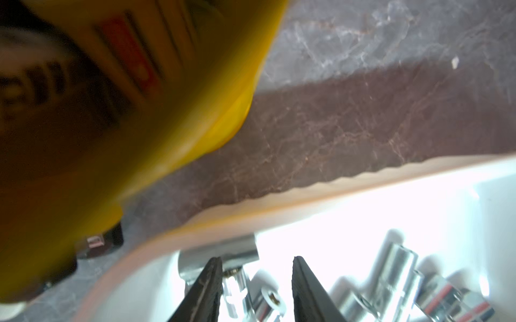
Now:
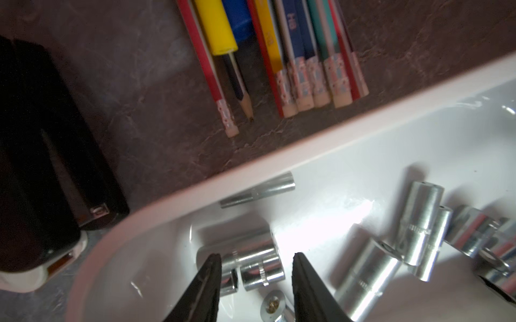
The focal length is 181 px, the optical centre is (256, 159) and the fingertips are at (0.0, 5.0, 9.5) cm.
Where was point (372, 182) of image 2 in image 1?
[357, 241]
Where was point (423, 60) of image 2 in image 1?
[402, 148]
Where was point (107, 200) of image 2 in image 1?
[104, 230]
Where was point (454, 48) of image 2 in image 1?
[426, 143]
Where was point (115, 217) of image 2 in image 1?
[109, 249]
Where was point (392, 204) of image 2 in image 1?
[374, 261]
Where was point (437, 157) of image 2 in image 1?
[414, 225]
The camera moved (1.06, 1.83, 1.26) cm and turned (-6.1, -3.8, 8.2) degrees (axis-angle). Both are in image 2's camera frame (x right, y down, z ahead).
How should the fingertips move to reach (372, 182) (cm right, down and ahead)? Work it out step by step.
Same point in image 1: (357, 241)
Lens distortion: small, but non-square pixels can throw off triangulation
Depth by eye ~ 11.5 cm
Right of the camera = (x - centre x) * depth / focal length = (372 - 256) * 11.5 / 181 = 7.4 cm
Down from the camera = (y - centre y) * depth / focal length = (182 - 159) * 11.5 / 181 = 1.5 cm
From the fingertips = (right, down, depth) - fingertips = (7.4, 1.5, 11.5) - (0.0, 5.0, 9.5) = (7.4, -3.5, 2.0) cm
Would closing now pinch that exact spot? no
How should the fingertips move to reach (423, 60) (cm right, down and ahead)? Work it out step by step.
Same point in image 1: (402, 148)
Lens distortion: small, but non-square pixels can throw off triangulation
Depth by eye ~ 10.4 cm
Right of the camera ~ 9.7 cm
Down from the camera ~ -5.4 cm
From the fingertips = (right, down, depth) - fingertips = (9.7, -5.4, 10.4) - (0.0, 5.0, 9.5) = (9.7, -10.4, 0.9) cm
Would closing now pinch that exact spot? no
